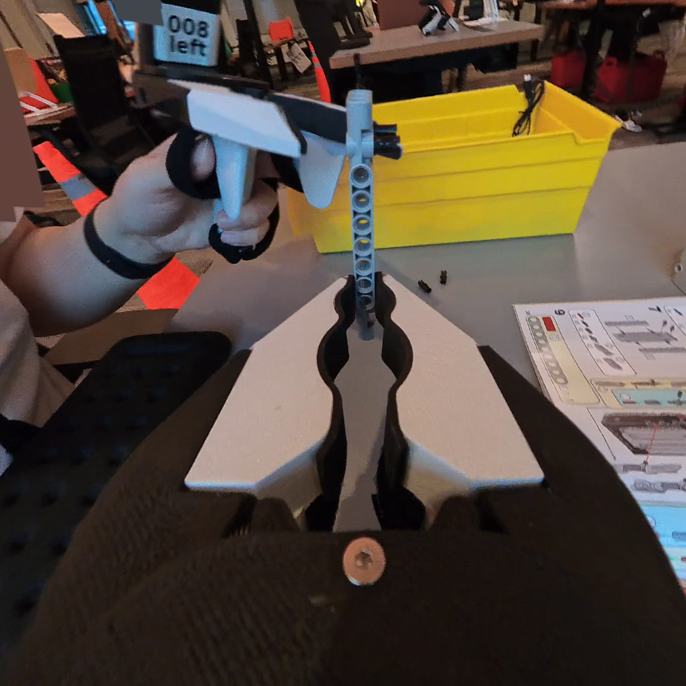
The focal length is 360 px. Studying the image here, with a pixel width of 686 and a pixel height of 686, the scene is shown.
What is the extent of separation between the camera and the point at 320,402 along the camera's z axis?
82mm

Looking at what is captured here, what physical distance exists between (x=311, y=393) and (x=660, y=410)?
0.677 feet

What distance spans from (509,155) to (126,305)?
166.7 centimetres

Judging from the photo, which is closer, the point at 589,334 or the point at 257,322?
the point at 589,334

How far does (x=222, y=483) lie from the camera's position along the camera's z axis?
6.9 cm

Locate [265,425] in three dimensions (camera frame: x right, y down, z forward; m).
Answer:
(-0.015, 0.016, 0.078)

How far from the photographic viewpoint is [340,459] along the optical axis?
8.31 inches

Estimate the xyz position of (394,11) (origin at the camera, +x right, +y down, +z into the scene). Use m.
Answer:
(0.316, -1.998, 1.983)

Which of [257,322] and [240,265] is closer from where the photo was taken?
[257,322]

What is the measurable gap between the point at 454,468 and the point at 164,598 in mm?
47

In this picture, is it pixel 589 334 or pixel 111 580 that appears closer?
pixel 111 580

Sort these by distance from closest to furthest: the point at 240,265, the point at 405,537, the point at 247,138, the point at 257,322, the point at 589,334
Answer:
1. the point at 405,537
2. the point at 247,138
3. the point at 589,334
4. the point at 257,322
5. the point at 240,265

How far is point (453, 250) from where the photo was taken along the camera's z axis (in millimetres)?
354

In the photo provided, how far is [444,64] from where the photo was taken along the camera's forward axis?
1.22 meters

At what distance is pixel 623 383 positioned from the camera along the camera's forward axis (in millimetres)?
206

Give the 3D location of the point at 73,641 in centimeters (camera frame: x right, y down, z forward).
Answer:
(-3.4, 3.7, 5.3)

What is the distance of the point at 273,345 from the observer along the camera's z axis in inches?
3.85

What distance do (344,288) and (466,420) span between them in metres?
0.06

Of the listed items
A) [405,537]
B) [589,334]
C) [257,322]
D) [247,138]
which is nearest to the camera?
[405,537]

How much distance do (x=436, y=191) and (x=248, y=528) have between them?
1.064ft

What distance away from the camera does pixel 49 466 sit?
0.23 metres

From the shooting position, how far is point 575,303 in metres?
0.27

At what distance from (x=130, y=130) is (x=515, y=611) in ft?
9.06
